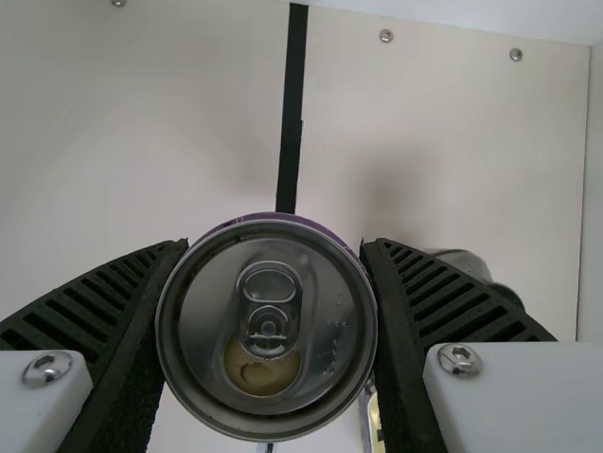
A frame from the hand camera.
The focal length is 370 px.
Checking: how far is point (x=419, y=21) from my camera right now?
Relative to the camera, point (x=419, y=21) sits at a depth of 371mm.
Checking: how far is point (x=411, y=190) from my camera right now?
Relative to the camera, point (x=411, y=190) sits at a depth of 365mm.
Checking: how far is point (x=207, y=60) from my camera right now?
Relative to the camera, point (x=207, y=60) sits at a depth of 349mm.
